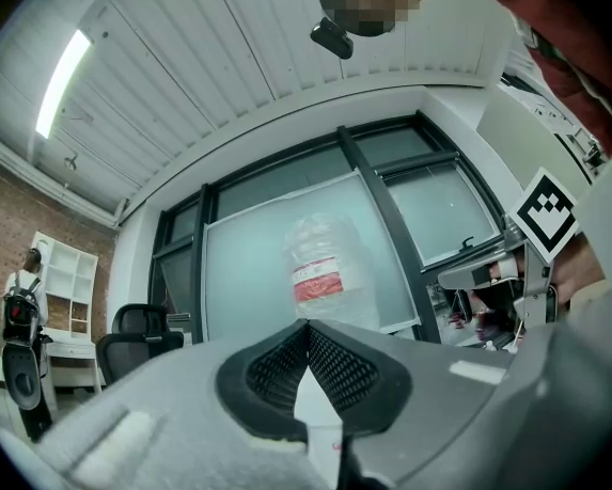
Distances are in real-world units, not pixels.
### Compute the norm of the vector from the spot at (x=247, y=159) to the spot at (x=223, y=182).
0.40 meters

### The spot at (x=223, y=182) farther than the spot at (x=339, y=105) by?
0.51 meters

### closer one? the spot at (x=231, y=284) / the spot at (x=247, y=157)
the spot at (x=231, y=284)

### How far away from the viewer does the spot at (x=263, y=236) sit?
1.31 meters

### depth from camera for the spot at (x=219, y=301)
1.23 meters

### From the spot at (x=339, y=105), how far is the spot at (x=219, y=301)?
2.05 meters

### Report the depth value at the spot at (x=247, y=159).
1.56 meters

